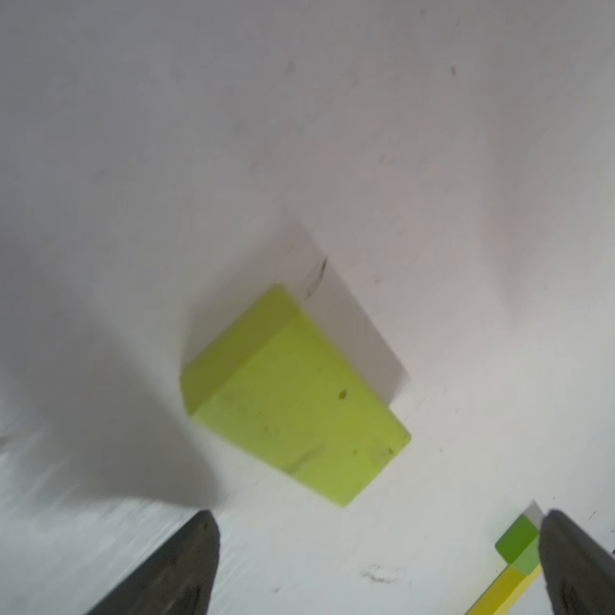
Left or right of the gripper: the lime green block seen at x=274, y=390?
Left

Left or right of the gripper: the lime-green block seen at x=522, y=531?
Right

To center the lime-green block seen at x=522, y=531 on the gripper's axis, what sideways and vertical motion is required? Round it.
Right by 12 centimetres, down by 16 centimetres

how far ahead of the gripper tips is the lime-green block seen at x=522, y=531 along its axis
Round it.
Approximately 10 centimetres

